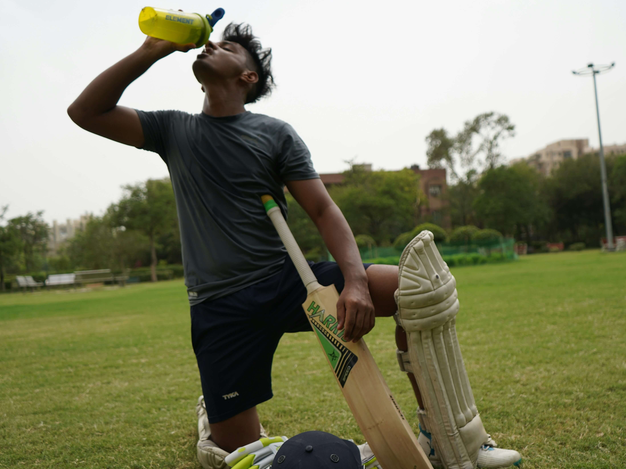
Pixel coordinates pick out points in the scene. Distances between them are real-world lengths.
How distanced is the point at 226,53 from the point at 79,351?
529 centimetres

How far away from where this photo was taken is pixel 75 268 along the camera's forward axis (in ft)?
179

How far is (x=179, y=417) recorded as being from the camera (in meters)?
3.41

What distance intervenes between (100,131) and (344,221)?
1127 millimetres

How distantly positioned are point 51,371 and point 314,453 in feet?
14.4

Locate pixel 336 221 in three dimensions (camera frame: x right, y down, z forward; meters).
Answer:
(0.10, -0.06, 2.23)

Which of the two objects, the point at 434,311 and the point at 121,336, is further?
the point at 121,336

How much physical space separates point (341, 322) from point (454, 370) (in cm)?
52

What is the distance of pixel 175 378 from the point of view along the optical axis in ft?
15.2

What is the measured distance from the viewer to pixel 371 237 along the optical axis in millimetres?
38422

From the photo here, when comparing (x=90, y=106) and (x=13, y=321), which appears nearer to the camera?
(x=90, y=106)

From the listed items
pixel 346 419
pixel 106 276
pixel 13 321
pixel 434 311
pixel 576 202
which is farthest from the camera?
pixel 576 202

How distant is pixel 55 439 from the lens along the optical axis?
10.2 feet

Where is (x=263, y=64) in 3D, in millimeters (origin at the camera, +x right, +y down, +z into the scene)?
(-259, -900, 2777)

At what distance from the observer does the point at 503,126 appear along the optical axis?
147ft

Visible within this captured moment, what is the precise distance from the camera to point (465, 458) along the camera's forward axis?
2.08 m

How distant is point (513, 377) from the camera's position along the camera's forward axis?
3.59 meters

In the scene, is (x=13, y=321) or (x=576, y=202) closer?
(x=13, y=321)

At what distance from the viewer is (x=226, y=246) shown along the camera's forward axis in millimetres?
2321

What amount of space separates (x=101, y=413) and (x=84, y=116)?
2.28m

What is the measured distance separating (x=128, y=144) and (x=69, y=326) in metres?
8.20

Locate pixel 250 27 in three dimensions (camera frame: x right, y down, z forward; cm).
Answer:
(-32, -108, 275)

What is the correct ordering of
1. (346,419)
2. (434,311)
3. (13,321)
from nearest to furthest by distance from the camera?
1. (434,311)
2. (346,419)
3. (13,321)
